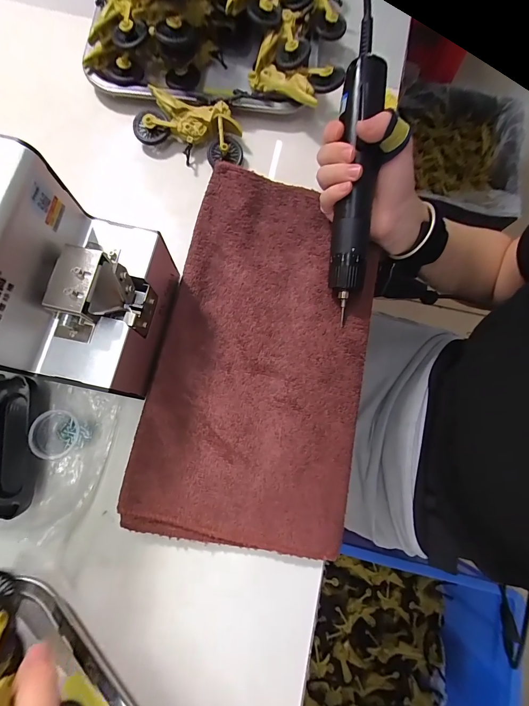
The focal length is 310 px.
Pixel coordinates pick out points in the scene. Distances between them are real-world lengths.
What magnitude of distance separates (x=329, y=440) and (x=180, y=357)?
0.513ft

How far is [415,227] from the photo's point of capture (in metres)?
0.319

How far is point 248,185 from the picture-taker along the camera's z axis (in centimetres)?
32.3

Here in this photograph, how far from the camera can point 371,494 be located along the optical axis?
41.9cm

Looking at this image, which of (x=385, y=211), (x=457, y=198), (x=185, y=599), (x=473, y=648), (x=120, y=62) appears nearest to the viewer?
(x=185, y=599)

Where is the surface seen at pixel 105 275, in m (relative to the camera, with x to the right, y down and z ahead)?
(-0.109, -0.053, 0.214)

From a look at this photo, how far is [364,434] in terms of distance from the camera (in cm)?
43.2

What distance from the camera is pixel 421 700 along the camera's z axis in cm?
60.6

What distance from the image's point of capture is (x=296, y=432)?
287 millimetres

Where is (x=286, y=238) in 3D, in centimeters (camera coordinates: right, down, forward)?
(2.3, -12.0, 32.9)

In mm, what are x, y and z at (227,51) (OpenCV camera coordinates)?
(-44, -359, 375)

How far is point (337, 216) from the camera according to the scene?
29.1 cm

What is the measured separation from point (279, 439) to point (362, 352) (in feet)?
0.379

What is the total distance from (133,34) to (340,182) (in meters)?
0.263

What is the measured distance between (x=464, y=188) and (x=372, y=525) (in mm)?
952

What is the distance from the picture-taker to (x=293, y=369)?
301mm

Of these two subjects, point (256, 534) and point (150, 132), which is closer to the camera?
point (256, 534)

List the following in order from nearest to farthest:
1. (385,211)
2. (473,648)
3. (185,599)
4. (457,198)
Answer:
(185,599) → (385,211) → (473,648) → (457,198)

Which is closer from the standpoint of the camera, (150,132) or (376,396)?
(150,132)

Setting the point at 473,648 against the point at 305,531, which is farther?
the point at 473,648

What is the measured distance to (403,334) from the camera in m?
0.483

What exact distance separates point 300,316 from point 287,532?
0.194m

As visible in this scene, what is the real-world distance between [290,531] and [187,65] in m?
0.482
